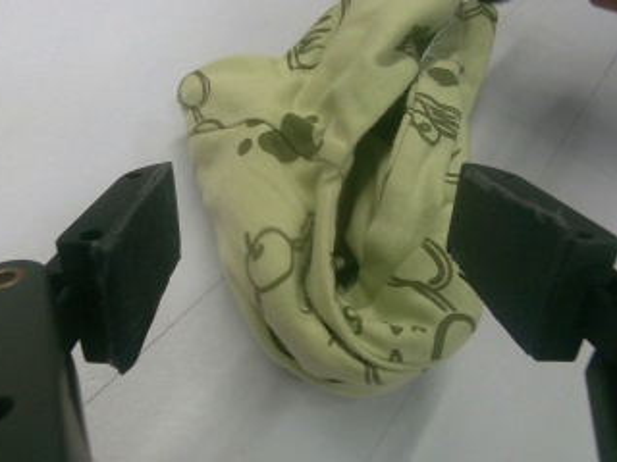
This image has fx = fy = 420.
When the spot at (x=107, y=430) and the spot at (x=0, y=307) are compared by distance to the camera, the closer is the spot at (x=0, y=307).
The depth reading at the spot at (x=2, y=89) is 22.5 cm.
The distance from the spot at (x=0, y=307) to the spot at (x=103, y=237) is 1.9 cm.
